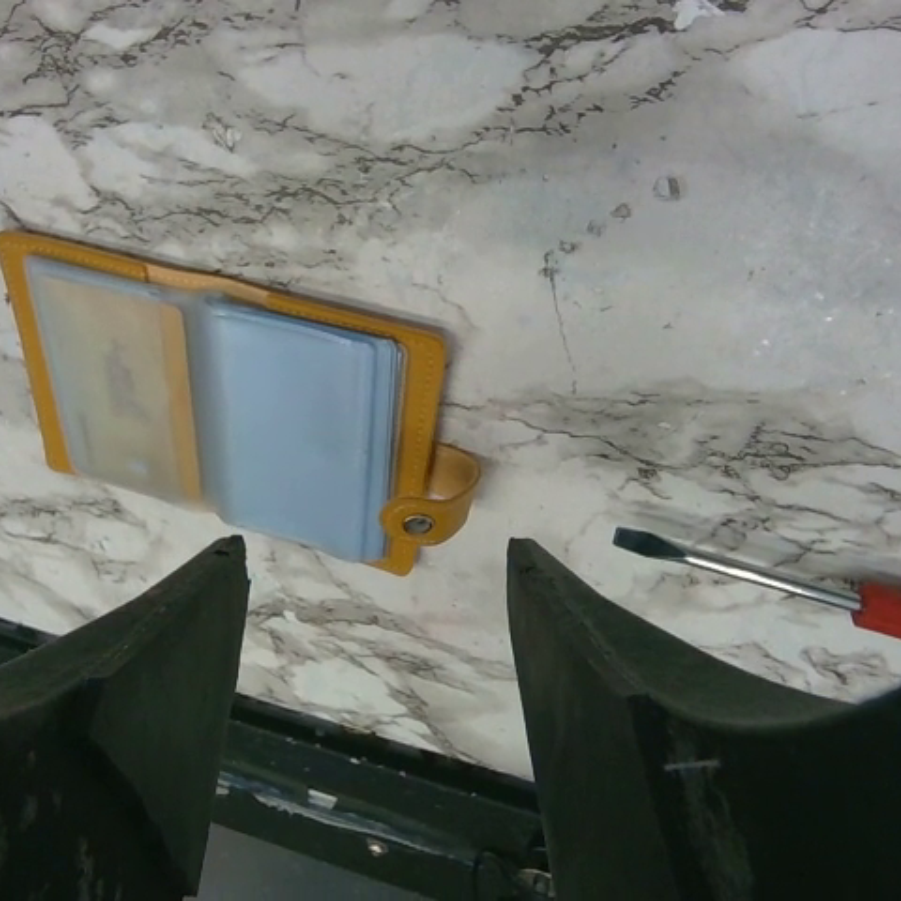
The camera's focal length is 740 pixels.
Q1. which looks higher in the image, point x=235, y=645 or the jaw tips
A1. The jaw tips are higher in the image.

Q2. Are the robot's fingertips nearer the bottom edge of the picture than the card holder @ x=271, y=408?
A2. Yes.

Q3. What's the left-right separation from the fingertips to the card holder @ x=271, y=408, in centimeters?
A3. Approximately 3.8 cm left.

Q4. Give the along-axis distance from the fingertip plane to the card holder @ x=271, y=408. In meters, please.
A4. 0.089 m or so.

